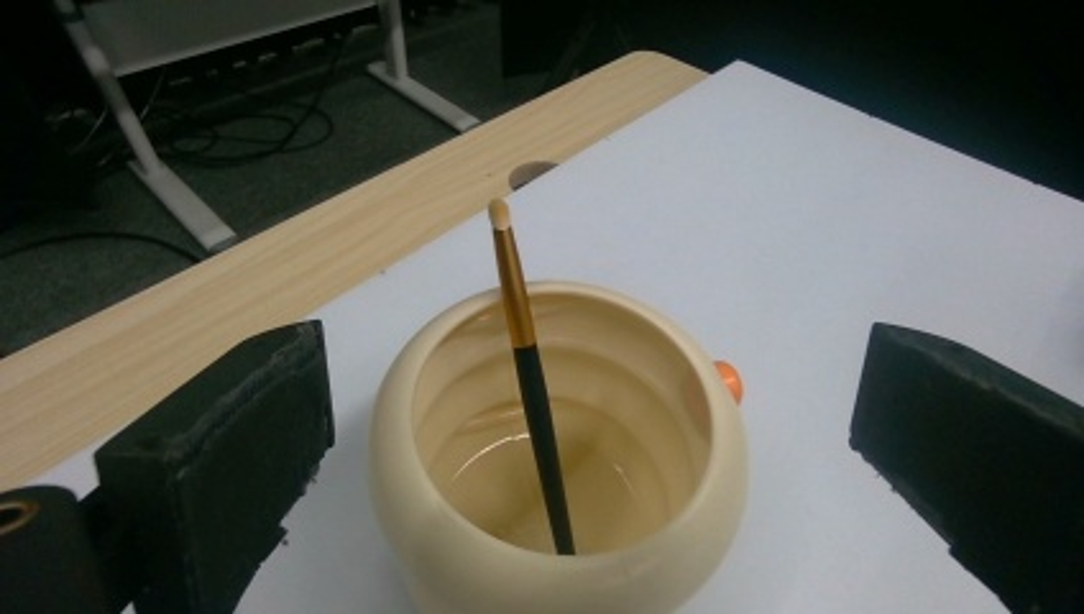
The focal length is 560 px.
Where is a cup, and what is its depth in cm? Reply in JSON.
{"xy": [648, 428], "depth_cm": 19.8}
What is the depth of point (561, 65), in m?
1.483
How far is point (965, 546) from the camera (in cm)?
7.3
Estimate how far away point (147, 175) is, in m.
1.358
